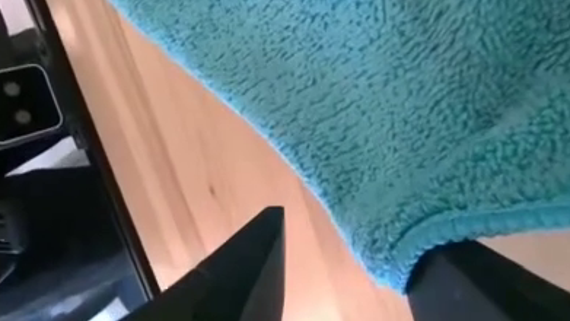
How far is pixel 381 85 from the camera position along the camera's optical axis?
11.9 centimetres

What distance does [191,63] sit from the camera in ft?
0.561

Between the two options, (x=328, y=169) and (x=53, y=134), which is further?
(x=53, y=134)

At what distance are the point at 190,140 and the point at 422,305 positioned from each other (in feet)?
0.499

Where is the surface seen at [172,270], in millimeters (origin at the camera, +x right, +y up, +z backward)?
(-70, -70, -302)

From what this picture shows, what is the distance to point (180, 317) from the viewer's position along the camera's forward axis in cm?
6.0

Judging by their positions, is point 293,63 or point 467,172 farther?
point 293,63

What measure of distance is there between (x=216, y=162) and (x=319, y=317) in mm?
79

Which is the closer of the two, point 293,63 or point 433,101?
point 433,101

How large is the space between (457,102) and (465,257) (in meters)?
0.040

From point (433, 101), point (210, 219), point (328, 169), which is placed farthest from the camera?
point (210, 219)

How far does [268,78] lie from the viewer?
0.485 ft

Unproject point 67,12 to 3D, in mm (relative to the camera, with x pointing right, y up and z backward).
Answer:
(-124, 85, -274)

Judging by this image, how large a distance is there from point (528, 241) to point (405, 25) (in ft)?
0.196

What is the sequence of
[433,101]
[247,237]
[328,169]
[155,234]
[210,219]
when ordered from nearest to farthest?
[247,237] < [433,101] < [328,169] < [210,219] < [155,234]

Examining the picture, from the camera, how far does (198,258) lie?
264 millimetres

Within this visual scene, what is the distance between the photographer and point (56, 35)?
0.302 meters

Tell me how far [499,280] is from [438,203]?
0.031 meters

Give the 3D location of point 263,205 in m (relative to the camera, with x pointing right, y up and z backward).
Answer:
(-0.009, -0.018, -0.195)

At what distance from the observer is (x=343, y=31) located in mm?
123

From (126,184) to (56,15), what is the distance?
11.1 centimetres

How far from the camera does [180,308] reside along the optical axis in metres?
0.062

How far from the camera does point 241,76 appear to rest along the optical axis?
0.156 meters
